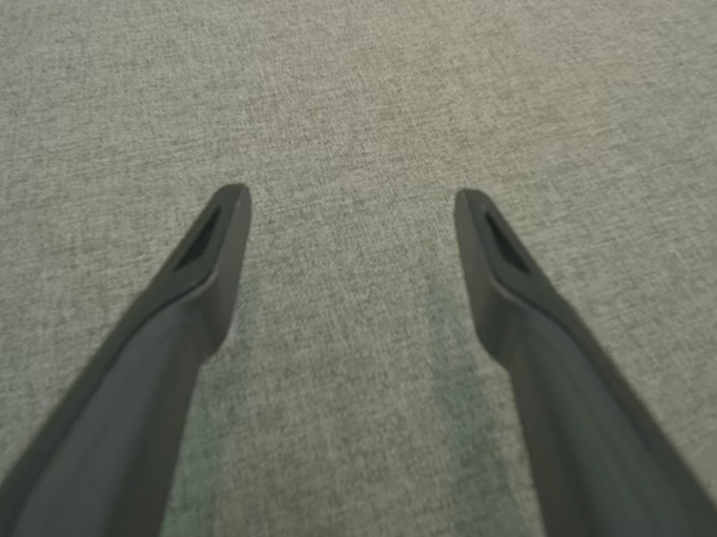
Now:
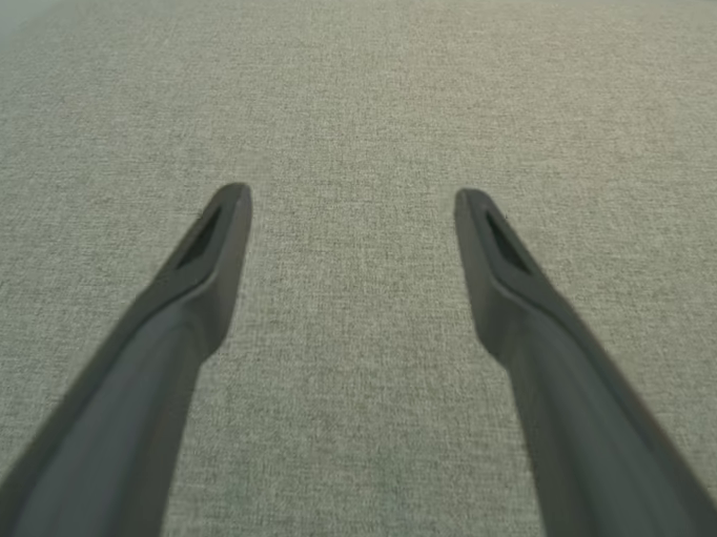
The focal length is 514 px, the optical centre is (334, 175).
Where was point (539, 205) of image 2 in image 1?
[335, 286]
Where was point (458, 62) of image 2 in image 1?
[184, 4]
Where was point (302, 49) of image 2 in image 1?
out of view
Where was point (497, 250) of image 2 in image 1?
on the gripper
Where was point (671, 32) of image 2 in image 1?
out of view
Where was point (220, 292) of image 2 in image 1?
on the gripper
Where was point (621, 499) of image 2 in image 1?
on the gripper
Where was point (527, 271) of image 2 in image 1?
on the gripper
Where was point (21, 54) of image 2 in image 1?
out of view
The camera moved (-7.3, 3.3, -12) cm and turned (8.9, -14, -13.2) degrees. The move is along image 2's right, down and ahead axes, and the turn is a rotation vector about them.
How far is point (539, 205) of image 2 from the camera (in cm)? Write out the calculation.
In image 1: (335, 286)
Lens distortion: small
Without the rotation = (335, 286) rotated by (-8.9, 14, 13.2) degrees = (428, 389)
Parallax in y = 389 - 205 = 184 px
Pixels from centre = 389 - 175 = 214 px
Depth = (focal length × move down - pixels from centre × move ahead) / parallax = (514 × 3.3 - 214 × (-12)) / 184 = (1696.2 - (-2568)) / 184 = 4264.2 / 184 = 23.2 cm
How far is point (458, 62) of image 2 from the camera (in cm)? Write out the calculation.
In image 1: (184, 4)
Lens distortion: small
Without the rotation = (184, 4) rotated by (-8.9, 14, 13.2) degrees = (347, 79)
Parallax in x = 347 - 458 = -111 px
Pixels from centre = 347 - 334 = 13 px
Depth = (focal length × move right - pixels from centre × move ahead) / parallax = (514 × (-7.3) - 13 × (-12)) / (-111) = (-3752.2 - (-156)) / (-111) = -3596.2 / (-111) = 32.4 cm
